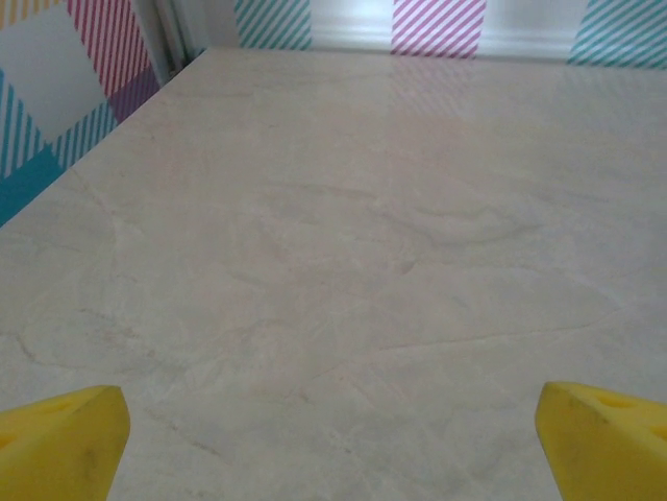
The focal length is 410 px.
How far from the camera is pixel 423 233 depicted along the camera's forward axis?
237 millimetres

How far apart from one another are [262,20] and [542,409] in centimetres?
46.6

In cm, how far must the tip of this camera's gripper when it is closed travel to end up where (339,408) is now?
8.1

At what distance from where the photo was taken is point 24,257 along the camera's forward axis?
23.8 cm

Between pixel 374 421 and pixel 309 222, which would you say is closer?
pixel 374 421

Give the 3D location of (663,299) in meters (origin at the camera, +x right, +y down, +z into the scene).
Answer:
(0.164, 0.023, 0.198)

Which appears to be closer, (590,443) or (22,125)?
(590,443)

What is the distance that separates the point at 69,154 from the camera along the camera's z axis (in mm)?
369

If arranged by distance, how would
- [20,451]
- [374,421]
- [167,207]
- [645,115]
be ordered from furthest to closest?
1. [645,115]
2. [167,207]
3. [374,421]
4. [20,451]

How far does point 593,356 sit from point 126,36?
488mm

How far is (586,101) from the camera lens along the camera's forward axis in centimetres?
33.4

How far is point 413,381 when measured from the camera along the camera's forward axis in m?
0.175

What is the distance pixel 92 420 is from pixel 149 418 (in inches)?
3.88

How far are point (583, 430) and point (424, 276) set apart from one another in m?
0.139

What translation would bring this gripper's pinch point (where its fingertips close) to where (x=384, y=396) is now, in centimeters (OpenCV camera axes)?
(2.3, 2.5, 7.9)

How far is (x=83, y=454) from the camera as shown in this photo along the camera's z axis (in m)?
0.078

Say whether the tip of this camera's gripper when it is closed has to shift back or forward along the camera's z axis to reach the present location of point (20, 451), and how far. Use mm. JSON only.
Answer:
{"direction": "back", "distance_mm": 29}

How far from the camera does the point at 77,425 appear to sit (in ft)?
0.251

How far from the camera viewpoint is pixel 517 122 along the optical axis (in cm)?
31.7

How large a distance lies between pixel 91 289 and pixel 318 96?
24.3 cm

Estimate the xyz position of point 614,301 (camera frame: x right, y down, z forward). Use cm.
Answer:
(14.1, 2.4, 19.9)

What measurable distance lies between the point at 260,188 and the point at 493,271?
0.504 ft

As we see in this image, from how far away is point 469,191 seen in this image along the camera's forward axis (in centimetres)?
26.1

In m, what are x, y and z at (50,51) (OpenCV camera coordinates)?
(-0.233, -0.168, 0.340)

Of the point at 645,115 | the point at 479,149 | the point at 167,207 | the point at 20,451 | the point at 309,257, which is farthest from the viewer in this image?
the point at 645,115

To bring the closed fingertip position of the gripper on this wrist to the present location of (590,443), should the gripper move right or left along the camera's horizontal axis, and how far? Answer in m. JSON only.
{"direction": "right", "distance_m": 0.048}

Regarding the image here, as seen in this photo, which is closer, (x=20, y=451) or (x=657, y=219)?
(x=20, y=451)
